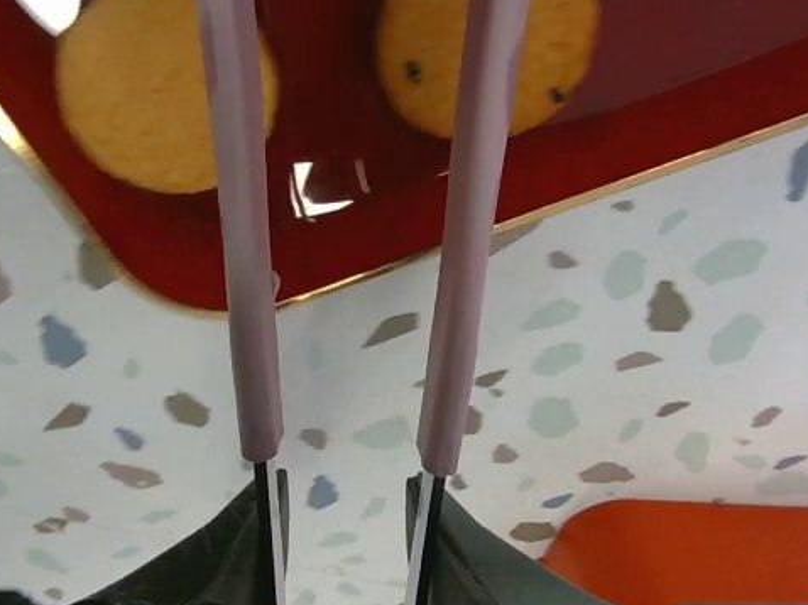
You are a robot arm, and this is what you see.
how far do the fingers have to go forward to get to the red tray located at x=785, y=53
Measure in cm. roughly 6.4cm
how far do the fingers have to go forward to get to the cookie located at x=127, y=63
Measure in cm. roughly 5.0cm
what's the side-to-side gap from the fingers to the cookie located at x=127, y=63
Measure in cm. 4.2cm left
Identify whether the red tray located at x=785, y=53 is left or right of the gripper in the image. right
